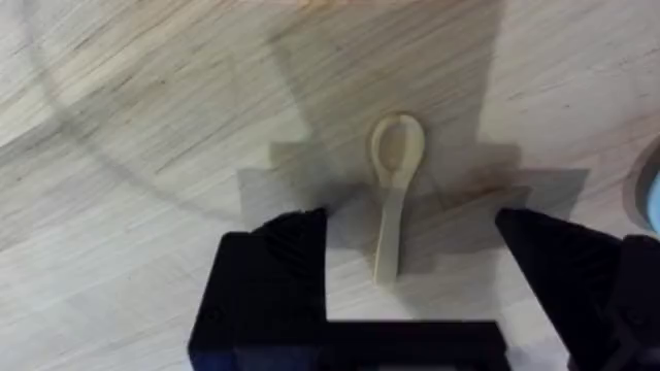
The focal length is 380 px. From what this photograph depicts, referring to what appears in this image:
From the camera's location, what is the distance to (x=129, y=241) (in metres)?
0.21

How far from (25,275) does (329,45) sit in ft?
0.74

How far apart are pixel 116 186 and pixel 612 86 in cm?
24.6

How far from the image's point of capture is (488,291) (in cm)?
23.9

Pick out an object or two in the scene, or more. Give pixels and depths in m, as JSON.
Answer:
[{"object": "wooden spoon", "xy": [392, 196], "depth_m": 0.200}]

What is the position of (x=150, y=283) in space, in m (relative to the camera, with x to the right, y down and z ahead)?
(-0.109, 0.058, 0.232)

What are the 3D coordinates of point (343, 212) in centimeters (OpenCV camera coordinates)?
(0.9, 1.3, 20.6)

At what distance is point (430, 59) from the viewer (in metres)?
0.16

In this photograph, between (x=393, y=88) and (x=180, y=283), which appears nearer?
(x=393, y=88)

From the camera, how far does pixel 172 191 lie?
198mm

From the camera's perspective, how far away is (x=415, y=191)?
0.20 metres

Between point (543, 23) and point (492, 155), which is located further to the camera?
point (492, 155)

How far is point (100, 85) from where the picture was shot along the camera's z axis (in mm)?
169

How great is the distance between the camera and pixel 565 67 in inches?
6.57

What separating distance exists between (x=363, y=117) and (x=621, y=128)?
126mm

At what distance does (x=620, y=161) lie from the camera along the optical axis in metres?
0.19

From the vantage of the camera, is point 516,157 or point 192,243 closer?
point 516,157

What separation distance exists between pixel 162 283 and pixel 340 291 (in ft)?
0.36
